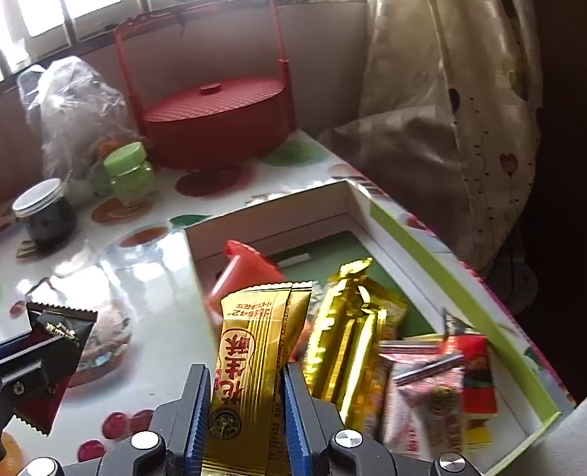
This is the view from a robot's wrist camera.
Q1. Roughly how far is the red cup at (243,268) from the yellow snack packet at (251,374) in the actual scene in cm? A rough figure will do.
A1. 12 cm

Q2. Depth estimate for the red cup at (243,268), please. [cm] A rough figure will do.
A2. 22 cm

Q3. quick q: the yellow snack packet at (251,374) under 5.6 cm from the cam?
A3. no

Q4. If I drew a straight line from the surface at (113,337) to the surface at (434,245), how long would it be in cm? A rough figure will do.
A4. 27 cm

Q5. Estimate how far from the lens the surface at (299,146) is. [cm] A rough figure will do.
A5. 46 cm

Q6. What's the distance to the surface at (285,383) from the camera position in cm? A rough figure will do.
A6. 10 cm

